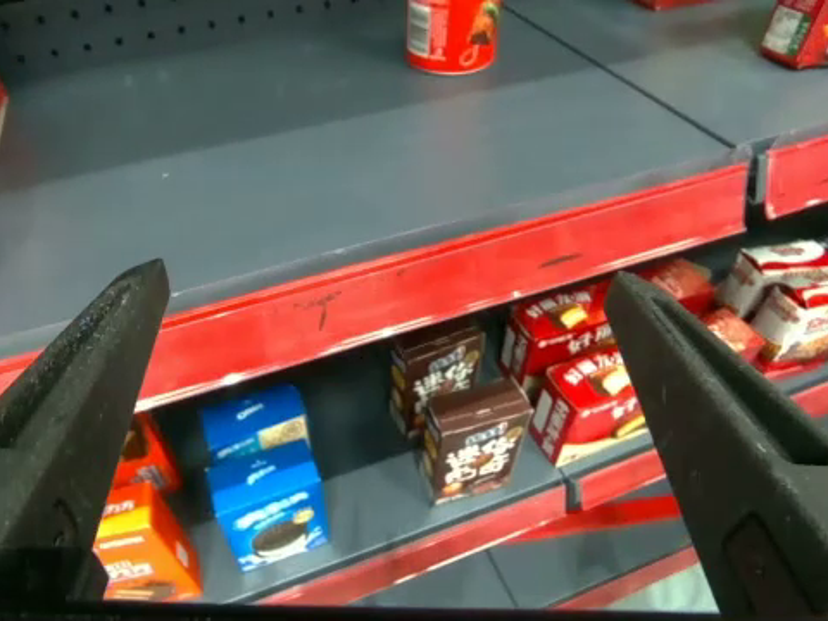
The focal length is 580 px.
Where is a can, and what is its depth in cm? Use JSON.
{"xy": [442, 54], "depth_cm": 39.9}
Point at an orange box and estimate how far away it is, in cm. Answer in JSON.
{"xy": [144, 549], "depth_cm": 48.4}
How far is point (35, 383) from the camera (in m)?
0.086
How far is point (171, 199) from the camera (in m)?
0.326
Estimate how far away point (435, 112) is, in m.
0.376
